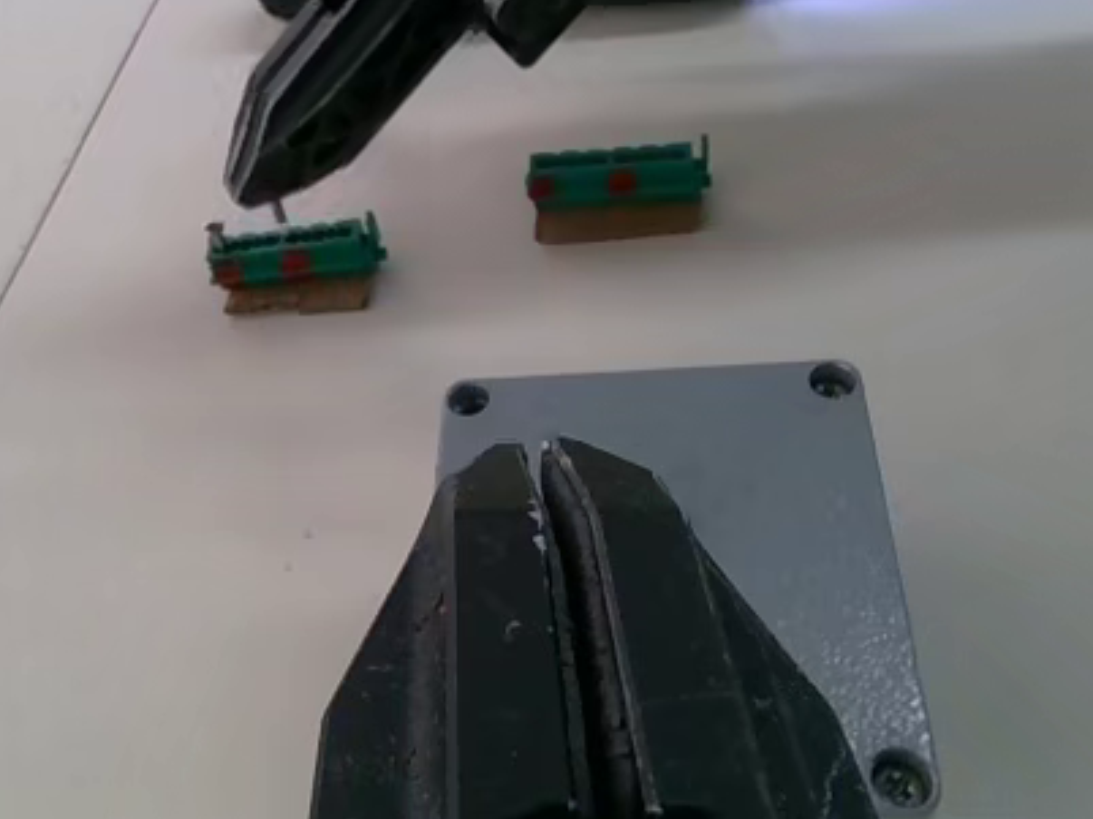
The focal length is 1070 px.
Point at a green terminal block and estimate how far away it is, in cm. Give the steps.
Location: (300, 268)
Endpoints: (211, 271), (384, 259)
Size in the image = √((384 - 211)² + (271 - 259)²) = 173 px
True size ≈ 4.8 cm
Distance from the camera = focal length · true size / size in the image = 1070 · 4.8 / 173 = 29.7 cm
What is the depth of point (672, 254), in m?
0.287
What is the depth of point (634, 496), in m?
0.078
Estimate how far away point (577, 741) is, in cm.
6.2
